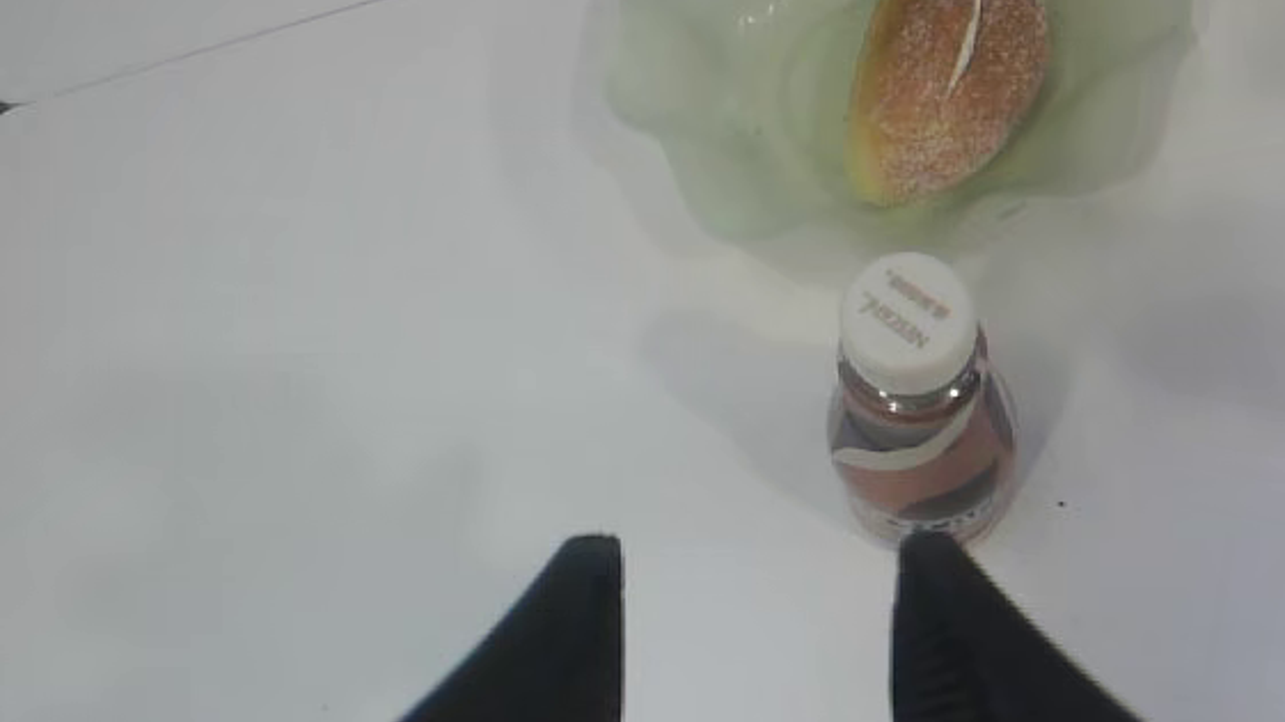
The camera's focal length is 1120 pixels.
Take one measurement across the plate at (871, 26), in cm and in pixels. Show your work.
True size ≈ 21.4 cm
Endpoints: (617, 26), (1189, 26)
Size in pixels = 1189 − 617 = 572 px
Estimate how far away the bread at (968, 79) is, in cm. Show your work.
True size ≈ 6.6 cm
Endpoints: (861, 53), (1034, 96)
Size in pixels = √((1034 − 861)² + (96 − 53)²) = 178 px
Depth = focal length × true size / size in pixels = 1120 × 6.6 / 178 = 41.5 cm
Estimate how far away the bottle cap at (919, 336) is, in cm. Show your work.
True size ≈ 3.2 cm
Endpoints: (859, 276), (958, 375)
Size in pixels = √((958 − 859)² + (375 − 276)²) = 140 px
Depth = focal length × true size / size in pixels = 1120 × 3.2 / 140 = 25.6 cm
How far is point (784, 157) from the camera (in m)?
0.470
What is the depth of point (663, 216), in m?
0.472
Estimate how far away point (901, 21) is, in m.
0.413
